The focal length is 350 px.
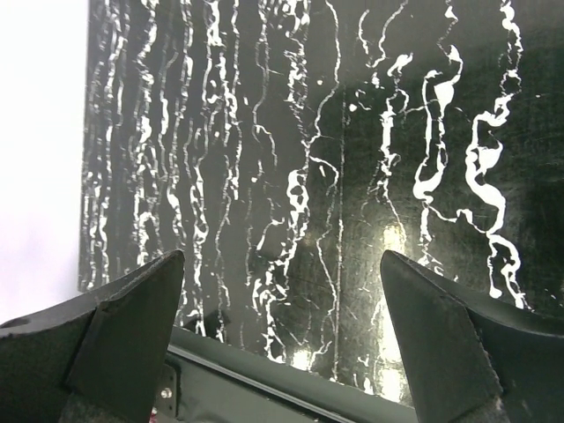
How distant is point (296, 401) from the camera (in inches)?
13.85

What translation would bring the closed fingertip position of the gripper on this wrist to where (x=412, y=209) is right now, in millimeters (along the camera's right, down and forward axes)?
(106, -24, 133)

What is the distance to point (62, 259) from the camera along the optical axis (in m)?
0.69

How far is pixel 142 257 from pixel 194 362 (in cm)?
18.4

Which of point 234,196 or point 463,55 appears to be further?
point 234,196

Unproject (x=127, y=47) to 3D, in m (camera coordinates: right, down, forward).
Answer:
(-0.272, -0.289, 0.588)

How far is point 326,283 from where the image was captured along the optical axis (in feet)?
1.08

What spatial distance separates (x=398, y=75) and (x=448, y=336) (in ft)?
0.84

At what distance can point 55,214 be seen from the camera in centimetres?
68.4

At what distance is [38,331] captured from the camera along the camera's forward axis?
0.07 m

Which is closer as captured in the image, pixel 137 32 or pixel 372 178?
pixel 372 178

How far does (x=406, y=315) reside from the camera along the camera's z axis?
12.1 centimetres

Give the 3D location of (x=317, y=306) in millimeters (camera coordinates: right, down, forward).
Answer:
(31, 88, 336)

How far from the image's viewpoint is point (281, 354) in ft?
1.19

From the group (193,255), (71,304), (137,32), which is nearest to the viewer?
(71,304)

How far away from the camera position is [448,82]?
10.53 inches

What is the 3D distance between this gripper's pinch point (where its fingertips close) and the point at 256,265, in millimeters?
242

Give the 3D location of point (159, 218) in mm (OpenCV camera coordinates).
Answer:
(-186, 5, 509)

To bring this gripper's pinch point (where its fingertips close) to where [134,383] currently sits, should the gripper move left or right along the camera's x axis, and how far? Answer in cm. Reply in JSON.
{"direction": "left", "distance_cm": 4.3}

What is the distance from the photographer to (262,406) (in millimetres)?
374

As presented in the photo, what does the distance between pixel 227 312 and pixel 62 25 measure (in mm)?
687

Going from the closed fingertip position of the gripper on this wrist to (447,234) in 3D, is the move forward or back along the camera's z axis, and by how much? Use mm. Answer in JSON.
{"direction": "forward", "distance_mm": 116}

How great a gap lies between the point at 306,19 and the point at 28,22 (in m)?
0.61

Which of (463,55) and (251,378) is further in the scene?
(251,378)

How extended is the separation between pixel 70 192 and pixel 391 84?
672 millimetres

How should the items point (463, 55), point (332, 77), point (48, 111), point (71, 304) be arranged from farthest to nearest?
point (48, 111) → point (332, 77) → point (463, 55) → point (71, 304)

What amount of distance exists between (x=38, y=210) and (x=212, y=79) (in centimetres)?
47.5
